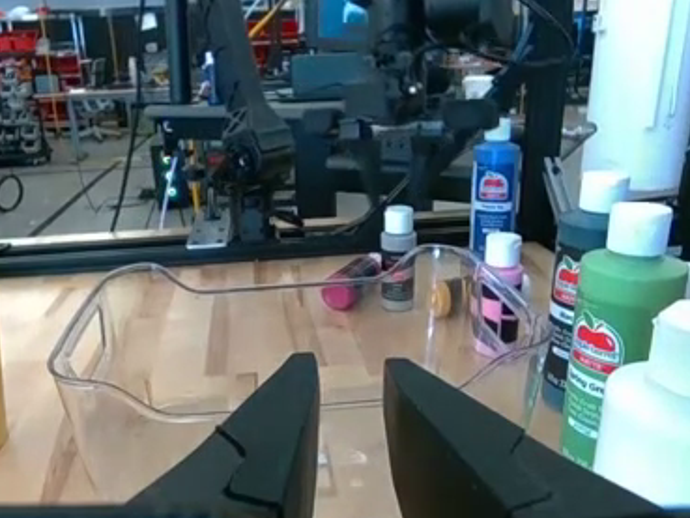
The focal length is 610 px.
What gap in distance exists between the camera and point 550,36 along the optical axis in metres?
0.708

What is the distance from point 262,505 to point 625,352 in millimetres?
305

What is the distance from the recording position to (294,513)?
6.6cm

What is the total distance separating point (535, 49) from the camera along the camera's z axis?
717 mm

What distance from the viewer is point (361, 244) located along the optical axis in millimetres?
758

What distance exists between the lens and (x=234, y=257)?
71.6 cm

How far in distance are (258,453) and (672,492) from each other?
176 mm

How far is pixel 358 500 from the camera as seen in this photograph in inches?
12.19

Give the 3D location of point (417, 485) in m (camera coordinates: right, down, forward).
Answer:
(0.010, 0.032, 0.085)

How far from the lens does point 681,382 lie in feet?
0.637

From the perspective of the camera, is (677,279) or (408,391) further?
(677,279)

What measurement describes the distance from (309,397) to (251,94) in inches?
24.43

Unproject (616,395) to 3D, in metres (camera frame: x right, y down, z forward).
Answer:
(0.091, 0.046, 0.210)

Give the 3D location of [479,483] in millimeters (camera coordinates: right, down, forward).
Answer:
(14, 24, 65)

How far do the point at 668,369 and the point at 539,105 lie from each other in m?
0.595

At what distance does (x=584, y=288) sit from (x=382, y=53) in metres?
0.319

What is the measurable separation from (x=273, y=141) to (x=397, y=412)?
62.7cm

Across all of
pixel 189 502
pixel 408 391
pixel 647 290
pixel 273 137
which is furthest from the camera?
pixel 273 137

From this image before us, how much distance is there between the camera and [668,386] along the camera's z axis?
198mm

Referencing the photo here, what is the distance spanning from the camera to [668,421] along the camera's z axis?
192 millimetres

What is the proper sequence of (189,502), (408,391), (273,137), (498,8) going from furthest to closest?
(273,137) > (498,8) > (408,391) > (189,502)

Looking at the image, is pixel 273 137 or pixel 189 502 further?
pixel 273 137

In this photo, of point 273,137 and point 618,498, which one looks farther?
point 273,137
